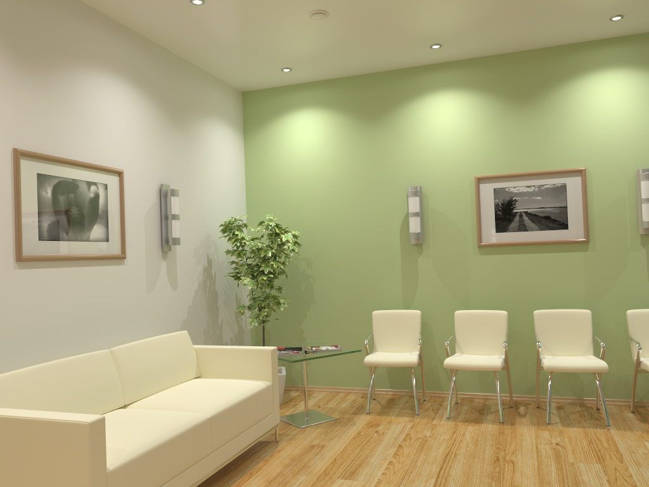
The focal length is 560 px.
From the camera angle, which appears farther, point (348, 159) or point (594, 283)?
point (348, 159)

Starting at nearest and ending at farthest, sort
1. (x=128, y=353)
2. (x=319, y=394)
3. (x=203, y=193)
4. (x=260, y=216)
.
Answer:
1. (x=128, y=353)
2. (x=203, y=193)
3. (x=319, y=394)
4. (x=260, y=216)

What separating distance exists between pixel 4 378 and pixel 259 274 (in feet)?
9.27

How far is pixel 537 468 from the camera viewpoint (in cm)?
369

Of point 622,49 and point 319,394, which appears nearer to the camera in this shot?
point 622,49

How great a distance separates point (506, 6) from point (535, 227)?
80.4 inches

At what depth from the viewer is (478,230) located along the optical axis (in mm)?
5504

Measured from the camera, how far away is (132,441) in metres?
2.94

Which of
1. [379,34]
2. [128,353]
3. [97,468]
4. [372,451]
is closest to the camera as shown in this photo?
[97,468]

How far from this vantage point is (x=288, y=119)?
621cm

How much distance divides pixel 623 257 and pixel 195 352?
3.88 metres

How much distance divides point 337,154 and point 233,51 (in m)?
1.54

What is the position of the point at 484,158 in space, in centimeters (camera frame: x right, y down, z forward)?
(157, -83, 551)

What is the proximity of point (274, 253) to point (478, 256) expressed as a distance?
209 cm

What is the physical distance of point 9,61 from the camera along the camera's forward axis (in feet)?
11.3

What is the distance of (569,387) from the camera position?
17.2 ft

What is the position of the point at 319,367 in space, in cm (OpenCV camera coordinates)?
(-6, 134, 606)

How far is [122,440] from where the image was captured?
2950mm

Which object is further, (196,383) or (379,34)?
(379,34)

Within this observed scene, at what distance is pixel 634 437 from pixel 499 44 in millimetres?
3522

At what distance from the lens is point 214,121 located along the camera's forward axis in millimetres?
5778

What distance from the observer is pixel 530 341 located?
17.6ft

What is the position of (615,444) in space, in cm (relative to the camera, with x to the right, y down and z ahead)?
(212, 146, 408)
